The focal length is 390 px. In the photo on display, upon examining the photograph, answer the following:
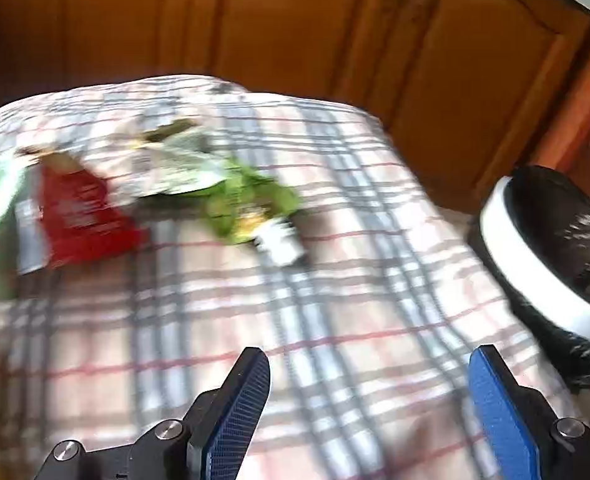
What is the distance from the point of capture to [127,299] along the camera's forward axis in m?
0.207

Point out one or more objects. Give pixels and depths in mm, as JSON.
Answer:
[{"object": "table", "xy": [364, 301], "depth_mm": 230}]

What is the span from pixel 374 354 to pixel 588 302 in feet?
0.560

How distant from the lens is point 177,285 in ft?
0.718

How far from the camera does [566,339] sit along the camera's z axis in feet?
0.760

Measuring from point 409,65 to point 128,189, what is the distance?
757 millimetres

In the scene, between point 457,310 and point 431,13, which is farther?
point 431,13

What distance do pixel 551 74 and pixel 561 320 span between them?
32.57 inches

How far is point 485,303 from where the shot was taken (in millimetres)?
233

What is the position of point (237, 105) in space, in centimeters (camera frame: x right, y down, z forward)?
(-6.2, -13.4, 37.4)

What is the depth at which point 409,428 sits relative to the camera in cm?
16.7

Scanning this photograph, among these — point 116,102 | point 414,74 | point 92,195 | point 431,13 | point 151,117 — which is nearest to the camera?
point 92,195

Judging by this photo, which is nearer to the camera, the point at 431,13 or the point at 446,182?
the point at 431,13

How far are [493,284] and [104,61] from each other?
1.023 metres

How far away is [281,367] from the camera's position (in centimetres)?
19.2

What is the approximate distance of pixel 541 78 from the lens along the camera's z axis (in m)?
0.760

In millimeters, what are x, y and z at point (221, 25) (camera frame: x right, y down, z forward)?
(-190, -489, 786)

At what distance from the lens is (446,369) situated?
7.70 inches
